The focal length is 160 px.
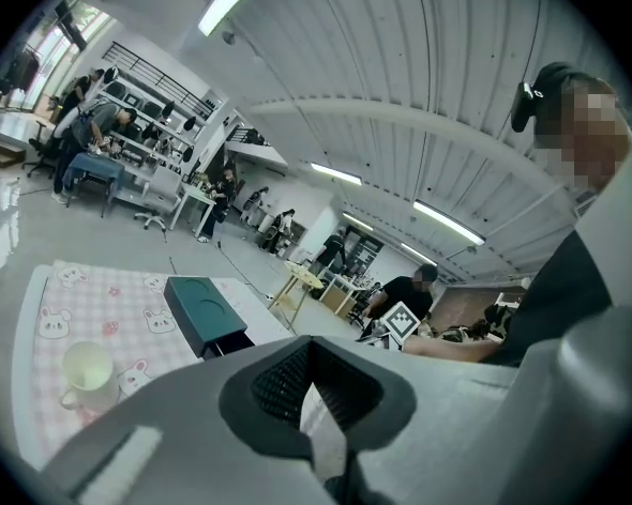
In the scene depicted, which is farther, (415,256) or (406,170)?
(415,256)

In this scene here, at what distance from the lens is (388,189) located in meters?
3.051

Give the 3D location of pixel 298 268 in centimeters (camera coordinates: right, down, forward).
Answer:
(-21.7, 19.2, 198.1)

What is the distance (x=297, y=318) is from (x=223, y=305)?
81.72 inches

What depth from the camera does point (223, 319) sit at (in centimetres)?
38.0

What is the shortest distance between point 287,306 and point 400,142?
2.604 metres

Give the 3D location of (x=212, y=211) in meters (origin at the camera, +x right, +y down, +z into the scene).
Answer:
(-1.872, -0.764, 2.598)

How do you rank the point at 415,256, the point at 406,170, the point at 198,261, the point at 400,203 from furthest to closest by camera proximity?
1. the point at 415,256
2. the point at 400,203
3. the point at 406,170
4. the point at 198,261

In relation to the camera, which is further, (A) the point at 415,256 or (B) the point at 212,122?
(A) the point at 415,256

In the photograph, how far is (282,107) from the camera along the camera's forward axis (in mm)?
2131

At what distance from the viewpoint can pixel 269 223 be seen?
475.5 centimetres

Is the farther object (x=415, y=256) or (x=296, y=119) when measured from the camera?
(x=415, y=256)

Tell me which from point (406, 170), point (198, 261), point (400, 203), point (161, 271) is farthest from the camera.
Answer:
point (400, 203)

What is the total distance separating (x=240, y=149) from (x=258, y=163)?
1.110 meters

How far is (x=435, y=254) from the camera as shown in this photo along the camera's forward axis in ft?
13.392

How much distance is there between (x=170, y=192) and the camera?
1.916 meters

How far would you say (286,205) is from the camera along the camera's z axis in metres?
4.840

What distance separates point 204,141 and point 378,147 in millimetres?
3028

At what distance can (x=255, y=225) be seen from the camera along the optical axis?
15.762 ft

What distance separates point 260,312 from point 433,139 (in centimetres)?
234.3

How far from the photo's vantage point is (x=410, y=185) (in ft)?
8.087

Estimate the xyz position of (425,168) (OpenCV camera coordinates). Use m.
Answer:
(1.535, -1.175, 1.902)

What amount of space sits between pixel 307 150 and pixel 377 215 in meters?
2.618
